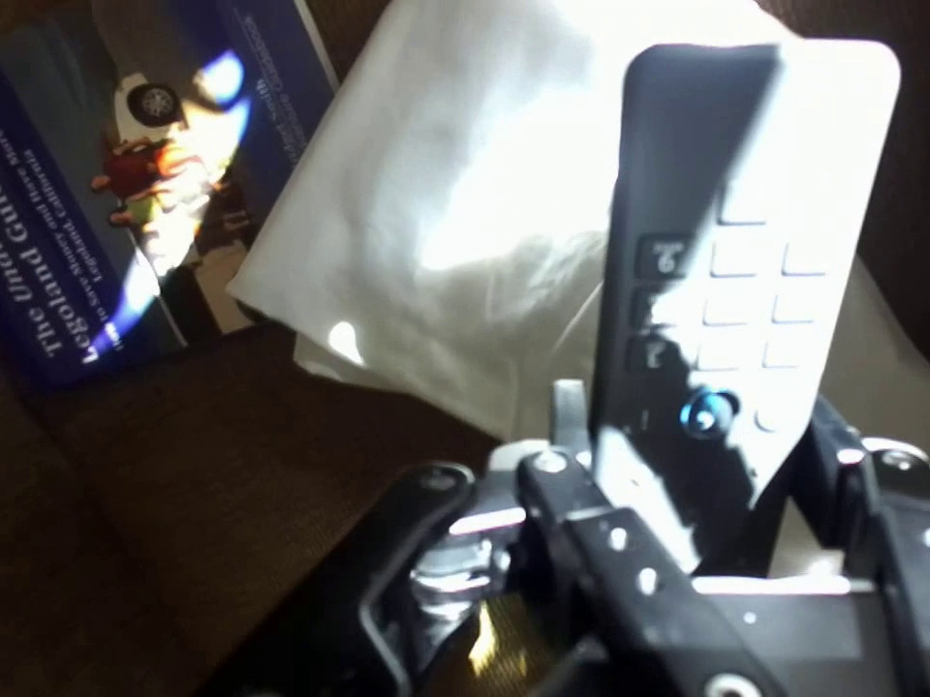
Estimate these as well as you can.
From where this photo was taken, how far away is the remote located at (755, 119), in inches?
4.5
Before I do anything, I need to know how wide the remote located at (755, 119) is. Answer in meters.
0.044
